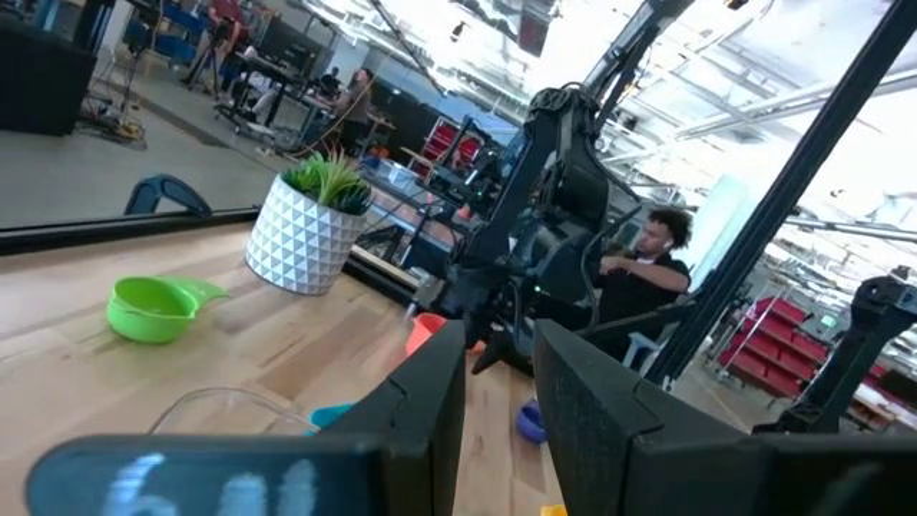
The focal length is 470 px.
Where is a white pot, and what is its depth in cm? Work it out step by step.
Position in the image: (304, 234)
Opposite edges: (258, 220), (342, 263)
Size in pixels = √((342 − 258)² + (263 − 220)²) = 94 px
Physical size ≈ 12.3 cm
Distance from the camera = focal length × physical size / size in pixels = 470 × 12.3 / 94 = 61.5 cm
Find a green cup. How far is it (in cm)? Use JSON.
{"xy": [161, 301], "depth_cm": 42.5}
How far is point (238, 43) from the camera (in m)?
4.95
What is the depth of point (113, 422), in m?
0.31
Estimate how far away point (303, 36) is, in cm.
497.8
